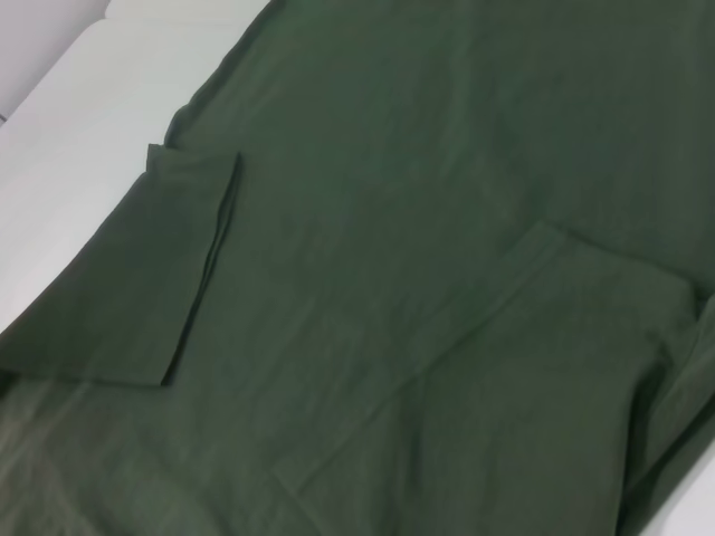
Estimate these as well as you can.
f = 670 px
Going straight from pixel (177, 450) to the shirt seen at (423, 257) covers 0.174 metres.
Going straight from pixel (129, 54) to pixel (391, 269) covers 0.472 metres.
Going straight from pixel (447, 498) to pixel (365, 348) covers 0.092 metres.
Going straight from pixel (415, 496) to pixel (429, 199) covers 0.169 metres.
In this image, the depth of the shirt seen at (423, 257) is roughly 0.369 metres.
When pixel (415, 496) and pixel (429, 199) are compared by camera distance, the farther is pixel (429, 199).
